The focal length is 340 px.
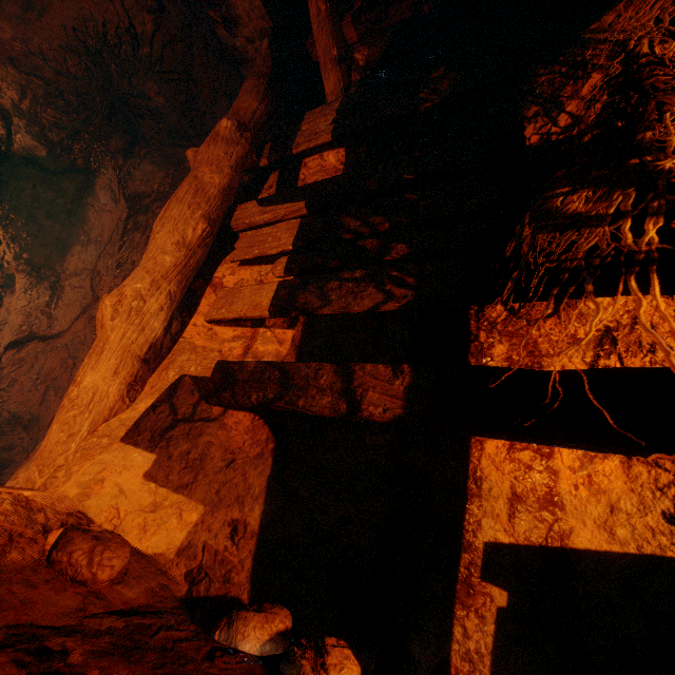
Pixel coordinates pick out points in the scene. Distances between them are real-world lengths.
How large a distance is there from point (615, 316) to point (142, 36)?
479 centimetres

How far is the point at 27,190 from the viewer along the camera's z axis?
4668 millimetres

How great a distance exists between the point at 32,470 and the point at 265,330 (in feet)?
4.38

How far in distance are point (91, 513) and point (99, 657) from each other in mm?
724

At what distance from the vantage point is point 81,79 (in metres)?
3.72

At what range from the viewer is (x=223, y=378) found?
1816 millimetres

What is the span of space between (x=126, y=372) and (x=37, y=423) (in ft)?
10.6

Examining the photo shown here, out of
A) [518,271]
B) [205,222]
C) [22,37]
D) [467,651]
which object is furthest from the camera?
[22,37]

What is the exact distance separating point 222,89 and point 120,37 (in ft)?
3.43

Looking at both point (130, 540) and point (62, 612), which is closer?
point (62, 612)

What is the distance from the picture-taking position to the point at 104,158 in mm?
4410

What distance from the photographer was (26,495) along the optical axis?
1.33 meters

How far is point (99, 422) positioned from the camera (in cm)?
178

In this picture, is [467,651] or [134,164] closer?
[467,651]

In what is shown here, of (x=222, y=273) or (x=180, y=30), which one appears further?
(x=180, y=30)

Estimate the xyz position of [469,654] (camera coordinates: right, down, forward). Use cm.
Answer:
(49, 118, 126)

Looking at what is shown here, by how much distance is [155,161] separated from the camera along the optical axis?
4316 mm

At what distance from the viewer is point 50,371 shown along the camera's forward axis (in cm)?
414

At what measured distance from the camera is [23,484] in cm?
163

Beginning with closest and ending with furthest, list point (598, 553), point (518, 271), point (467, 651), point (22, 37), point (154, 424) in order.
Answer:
point (518, 271) → point (467, 651) → point (598, 553) → point (154, 424) → point (22, 37)

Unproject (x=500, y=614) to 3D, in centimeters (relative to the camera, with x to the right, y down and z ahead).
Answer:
(63, 107, 130)

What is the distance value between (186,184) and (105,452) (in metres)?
1.81

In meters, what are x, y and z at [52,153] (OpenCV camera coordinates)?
(-3.77, -2.43, 4.46)
